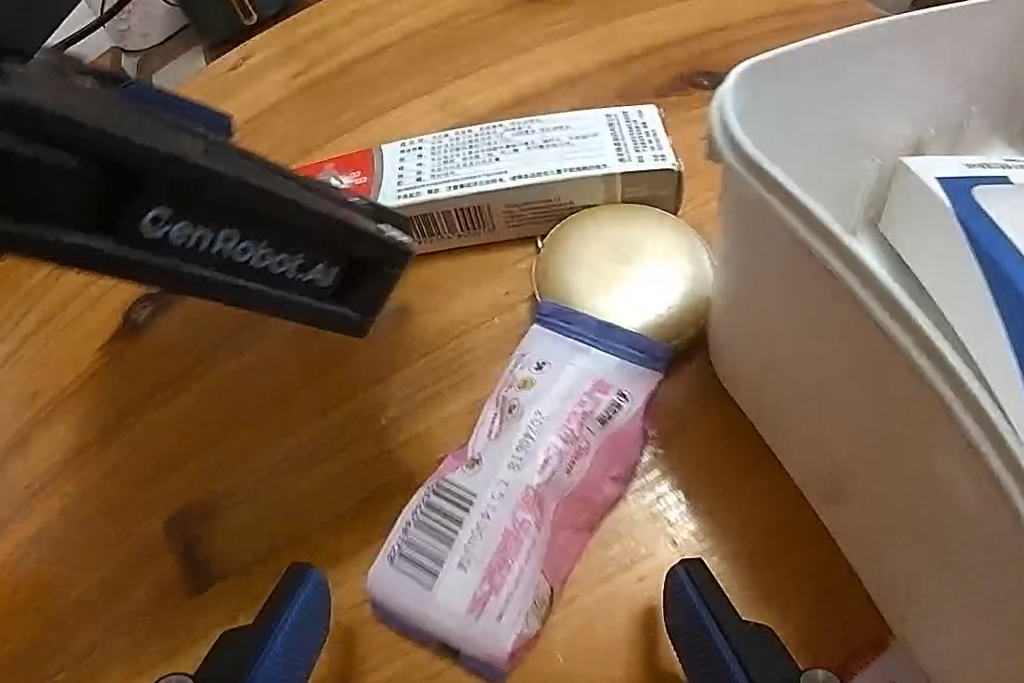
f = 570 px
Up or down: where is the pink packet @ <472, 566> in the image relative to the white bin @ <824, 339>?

down

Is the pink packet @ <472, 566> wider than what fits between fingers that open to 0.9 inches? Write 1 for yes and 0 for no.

1

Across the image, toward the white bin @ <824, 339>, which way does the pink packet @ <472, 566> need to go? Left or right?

right

